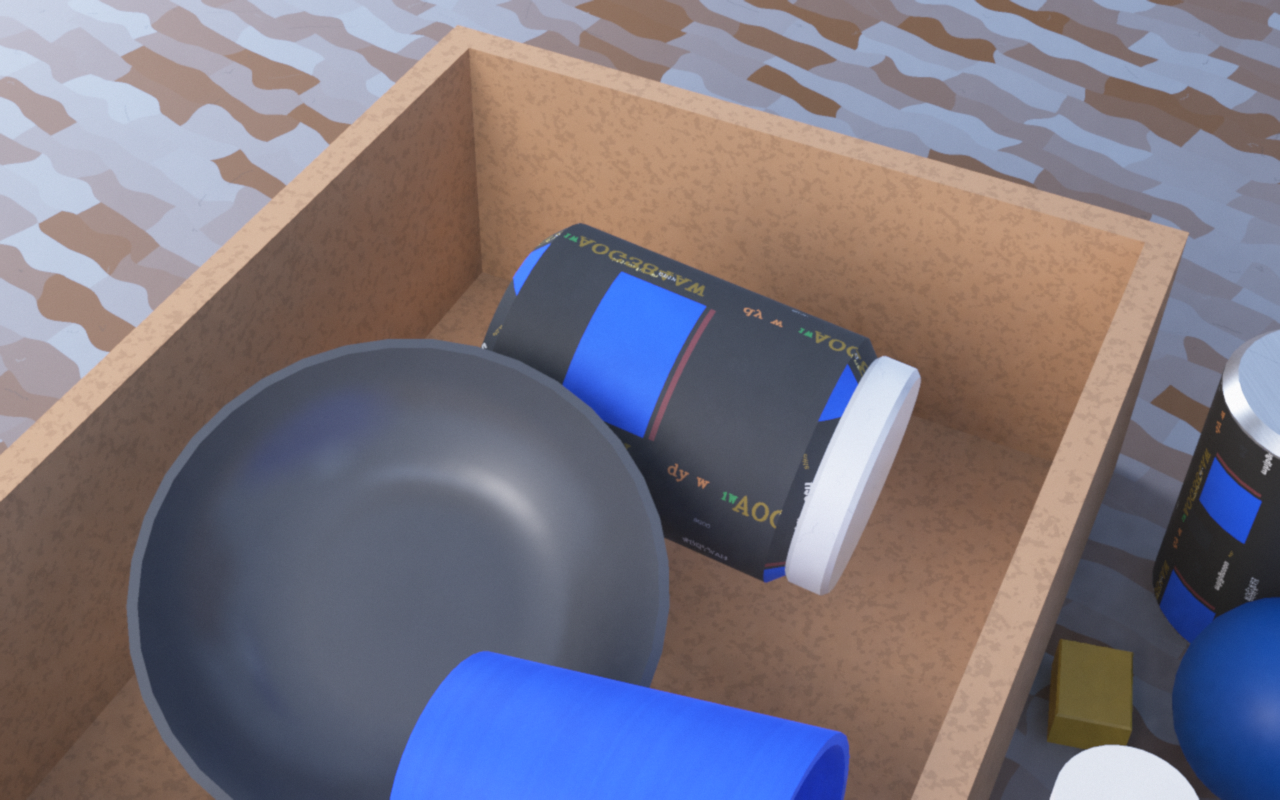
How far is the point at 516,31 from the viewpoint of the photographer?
905 mm

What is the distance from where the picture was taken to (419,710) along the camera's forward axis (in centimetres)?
49.5

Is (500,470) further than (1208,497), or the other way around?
(1208,497)

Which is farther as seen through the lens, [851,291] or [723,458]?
[851,291]

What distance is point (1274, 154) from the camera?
83.7 centimetres

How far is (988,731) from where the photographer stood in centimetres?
44.1

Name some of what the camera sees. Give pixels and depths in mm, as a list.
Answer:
- block [1090,696]: 576 mm
- jar [716,400]: 510 mm

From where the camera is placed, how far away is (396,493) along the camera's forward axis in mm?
521

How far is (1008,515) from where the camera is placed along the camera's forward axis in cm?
65.4

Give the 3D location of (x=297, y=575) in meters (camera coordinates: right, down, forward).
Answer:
(-0.104, 0.053, 0.509)

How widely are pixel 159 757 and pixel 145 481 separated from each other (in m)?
0.094

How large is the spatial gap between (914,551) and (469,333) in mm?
216

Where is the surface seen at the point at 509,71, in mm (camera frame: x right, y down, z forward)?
(-52, -132, 671)

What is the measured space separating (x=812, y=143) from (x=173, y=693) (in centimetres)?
31.0

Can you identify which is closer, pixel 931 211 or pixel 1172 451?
pixel 931 211

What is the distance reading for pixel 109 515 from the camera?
54.6 centimetres

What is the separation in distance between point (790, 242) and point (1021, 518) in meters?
0.141

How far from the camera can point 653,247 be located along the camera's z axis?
0.698m
